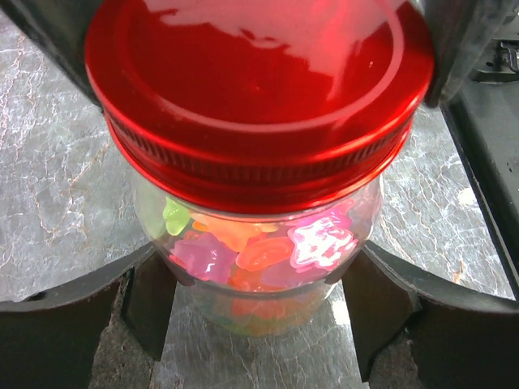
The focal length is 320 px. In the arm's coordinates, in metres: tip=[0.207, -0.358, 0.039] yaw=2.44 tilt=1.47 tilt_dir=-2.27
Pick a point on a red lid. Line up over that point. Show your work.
Red lid: at (255, 107)
Going straight down, the gripper lands at: (260, 235)
Error right in the image ~ 0.004 m
Error up in the image ~ -0.031 m (as if seen from straight overhead; perspective puts the point's pixel above the landing spot)
Image right, in the arm's axes = (cos(yaw), sin(yaw)) = (cos(2.44), sin(2.44)) = (-0.764, 0.645)
Image up, in the arm's axes = (-sin(yaw), cos(yaw)) = (-0.645, -0.764)
Move = error right * image right + error up * image up = 0.004 * (-0.764, 0.645) + (-0.031) * (-0.645, -0.764) = (0.017, 0.026) m
New position = tip + move = (0.207, -0.358) + (0.017, 0.026) = (0.224, -0.332) m
Distance to move = sqrt(0.017**2 + 0.026**2) = 0.031 m
Lined up before the move (within 0.02 m)? 0.031 >= 0.02, so no
